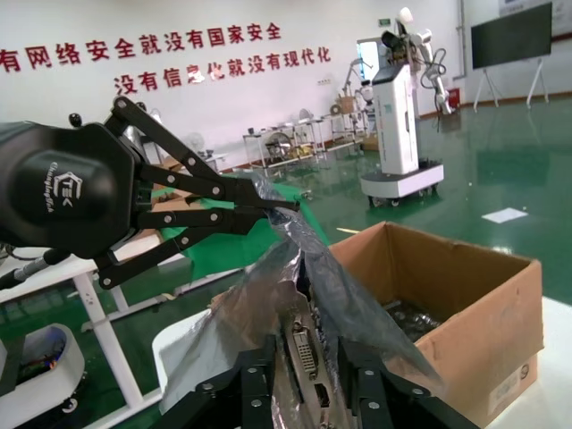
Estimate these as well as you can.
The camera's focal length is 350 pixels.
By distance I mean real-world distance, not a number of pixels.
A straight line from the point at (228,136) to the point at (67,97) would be 255.3 centimeters long.
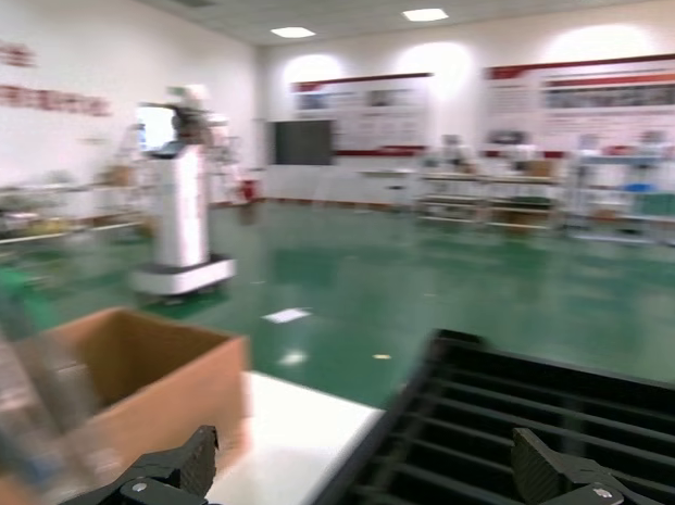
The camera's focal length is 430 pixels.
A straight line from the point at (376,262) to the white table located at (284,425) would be 408.2 centimeters long.
